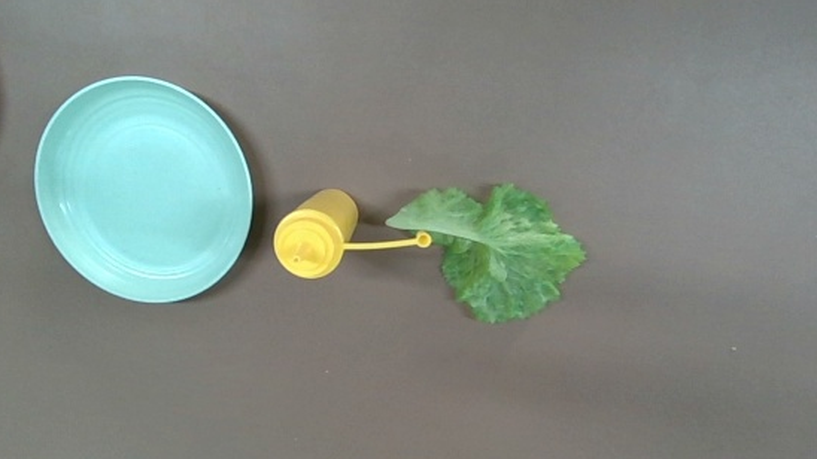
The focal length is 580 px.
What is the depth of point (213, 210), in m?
0.524
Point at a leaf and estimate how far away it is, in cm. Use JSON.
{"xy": [507, 254], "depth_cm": 50.2}
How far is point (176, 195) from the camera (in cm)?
52.6
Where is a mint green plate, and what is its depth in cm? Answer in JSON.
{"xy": [143, 179], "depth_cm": 52.4}
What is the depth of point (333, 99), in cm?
49.8
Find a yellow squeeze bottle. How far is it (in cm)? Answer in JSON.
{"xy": [312, 237], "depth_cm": 37.8}
